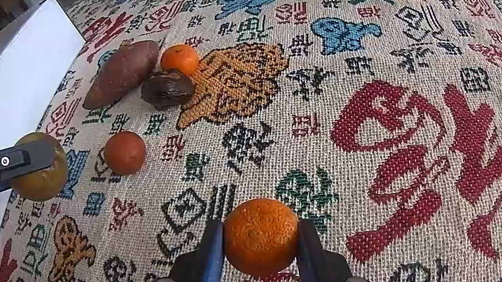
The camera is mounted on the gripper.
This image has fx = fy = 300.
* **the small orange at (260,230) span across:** 1.1 inches
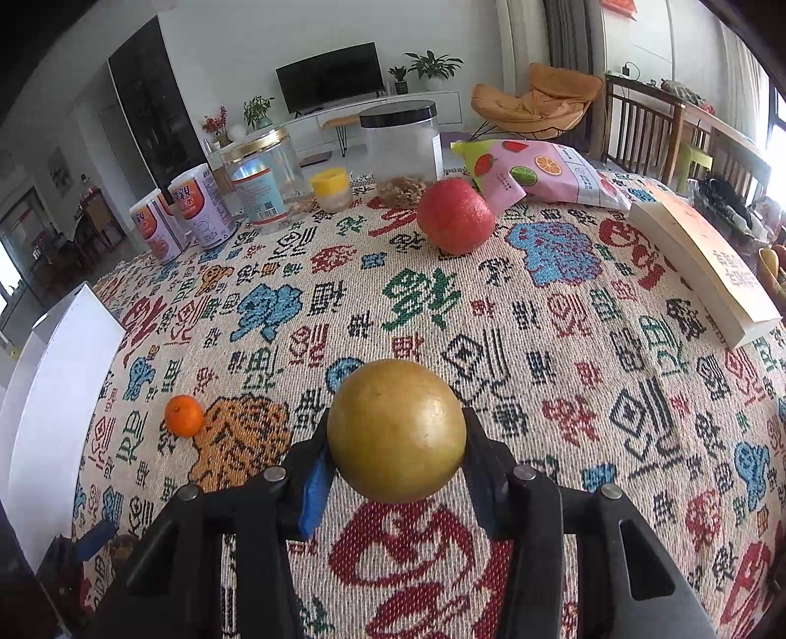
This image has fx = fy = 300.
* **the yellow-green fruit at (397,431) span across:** 1.7 inches
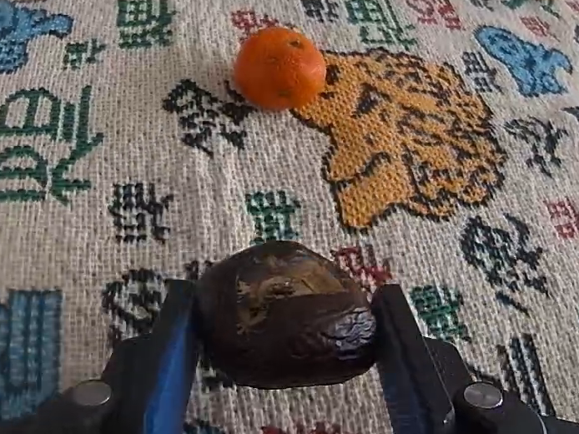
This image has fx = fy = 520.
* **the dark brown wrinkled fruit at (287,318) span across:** 1.3 inches
